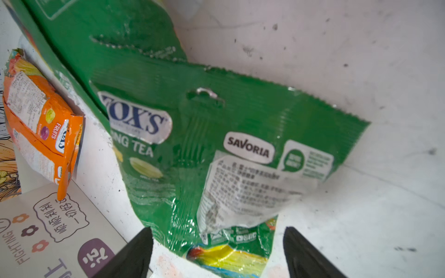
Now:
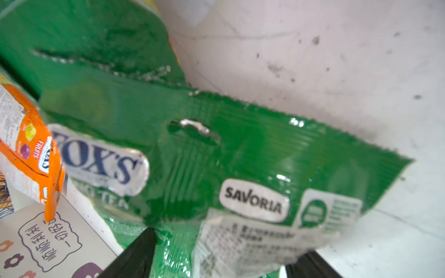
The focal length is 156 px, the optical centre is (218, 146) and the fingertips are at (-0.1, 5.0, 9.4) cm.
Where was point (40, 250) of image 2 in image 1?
[53, 224]
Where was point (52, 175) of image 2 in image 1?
[67, 154]
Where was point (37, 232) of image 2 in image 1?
[49, 209]
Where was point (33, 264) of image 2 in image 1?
[46, 235]
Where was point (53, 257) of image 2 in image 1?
[63, 231]
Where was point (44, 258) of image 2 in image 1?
[56, 231]
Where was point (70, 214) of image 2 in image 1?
[79, 196]
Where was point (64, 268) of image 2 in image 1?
[73, 240]
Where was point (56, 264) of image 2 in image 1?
[67, 237]
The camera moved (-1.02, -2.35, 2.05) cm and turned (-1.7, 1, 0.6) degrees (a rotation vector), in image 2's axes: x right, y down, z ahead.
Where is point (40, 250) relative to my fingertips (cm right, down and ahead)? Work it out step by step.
Same point in image 1: (53, 224)
Lens distortion: small
With the camera's turn undone = (53, 224) rotated by (1.7, -1, -0.6) degrees = (50, 221)
Parallax in y = 221 - 250 = -29 px
Pixels from centre = 221 - 146 = 75 px
Depth = (focal length × move down - pixels from centre × move ahead) / parallax = (156 × (-2.35) - 75 × 2.05) / (-29) = (-366.6 - 153.75) / (-29) = -520.35 / (-29) = 17.9 cm
Right of the camera ≈ -20.5 cm
Down from the camera ≈ 11.1 cm
Offset = (right, down, depth) - fingertips = (-20.5, 11.1, 17.9) - (-0.1, 5.0, 9.4) = (-20.4, 6.1, 8.5) cm
If I closed now, would that point be between the fingertips? no
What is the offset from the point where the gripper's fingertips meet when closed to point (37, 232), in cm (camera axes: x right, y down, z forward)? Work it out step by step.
Same point in image 1: (49, 209)
Lens distortion: small
With the camera's turn undone = (49, 209) rotated by (1.7, -1, -0.6) degrees = (46, 207)
Parallax in y = 207 - 232 = -25 px
Pixels from centre = 207 - 146 = 61 px
Depth = (focal length × move down - pixels from centre × move ahead) / parallax = (156 × (-2.35) - 61 × 2.05) / (-25) = (-366.6 - 125.05) / (-25) = -491.65 / (-25) = 19.7 cm
Right of the camera ≈ -23.0 cm
Down from the camera ≈ 10.0 cm
Offset = (right, down, depth) - fingertips = (-23.0, 10.0, 19.7) - (-0.1, 5.0, 9.4) = (-22.9, 5.0, 10.3) cm
If I closed now, would that point be between the fingertips? no
